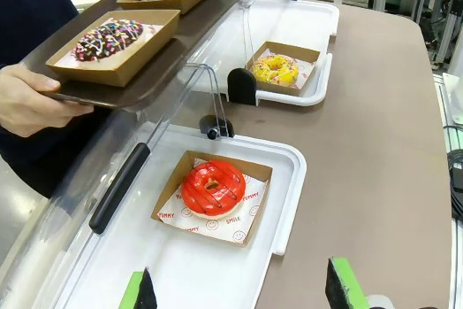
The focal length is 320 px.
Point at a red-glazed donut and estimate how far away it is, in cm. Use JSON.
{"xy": [213, 187], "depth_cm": 45.8}
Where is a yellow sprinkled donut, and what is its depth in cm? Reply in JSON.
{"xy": [274, 69], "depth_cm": 62.2}
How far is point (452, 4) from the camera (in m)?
1.545
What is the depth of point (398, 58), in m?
0.673
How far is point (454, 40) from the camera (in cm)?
178.4
